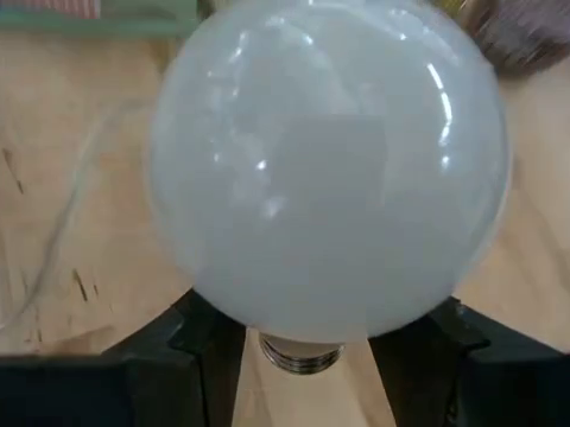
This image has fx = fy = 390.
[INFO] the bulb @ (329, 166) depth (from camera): 57 millimeters.
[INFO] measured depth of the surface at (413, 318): 66 millimeters.
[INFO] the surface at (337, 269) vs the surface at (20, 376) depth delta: 29 millimeters.
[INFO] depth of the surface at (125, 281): 182 millimeters.
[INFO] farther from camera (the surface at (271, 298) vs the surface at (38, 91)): The surface at (38, 91).
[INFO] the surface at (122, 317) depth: 179 millimeters.
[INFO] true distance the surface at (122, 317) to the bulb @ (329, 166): 158 millimeters.
